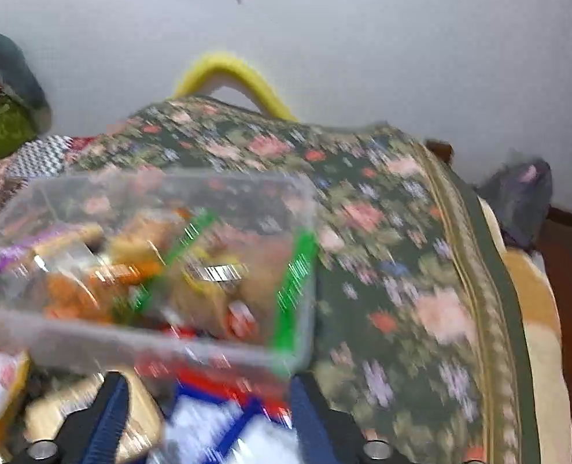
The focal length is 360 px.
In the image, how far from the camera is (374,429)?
0.172 meters

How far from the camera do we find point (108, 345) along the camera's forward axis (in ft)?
0.484

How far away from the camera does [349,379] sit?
0.198m

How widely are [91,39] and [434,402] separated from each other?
142.7 cm

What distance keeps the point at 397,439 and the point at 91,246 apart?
22.2 cm

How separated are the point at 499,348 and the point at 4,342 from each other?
1.085 feet

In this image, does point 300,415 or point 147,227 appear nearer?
point 300,415

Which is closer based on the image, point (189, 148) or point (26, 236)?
point (26, 236)

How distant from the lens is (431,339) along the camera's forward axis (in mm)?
221

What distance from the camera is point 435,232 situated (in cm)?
32.2

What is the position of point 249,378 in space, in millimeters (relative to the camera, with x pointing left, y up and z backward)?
(15, -67, -153)

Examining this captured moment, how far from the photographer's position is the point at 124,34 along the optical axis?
1.049 metres

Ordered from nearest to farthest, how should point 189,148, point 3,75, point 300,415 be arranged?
point 300,415
point 189,148
point 3,75

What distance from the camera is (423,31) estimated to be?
3.245ft

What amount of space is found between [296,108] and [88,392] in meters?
1.186

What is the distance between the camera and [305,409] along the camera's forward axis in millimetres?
90

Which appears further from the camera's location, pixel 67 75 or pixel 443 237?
pixel 67 75

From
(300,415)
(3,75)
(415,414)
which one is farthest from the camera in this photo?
(3,75)

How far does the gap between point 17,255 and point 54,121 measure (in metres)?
1.427

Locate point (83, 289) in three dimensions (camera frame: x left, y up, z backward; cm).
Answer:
(11.3, -3.0, -17.6)

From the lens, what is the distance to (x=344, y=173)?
0.427 m

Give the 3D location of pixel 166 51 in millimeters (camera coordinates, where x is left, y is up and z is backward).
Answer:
(375, 650, -1096)

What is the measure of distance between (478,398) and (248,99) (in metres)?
1.180
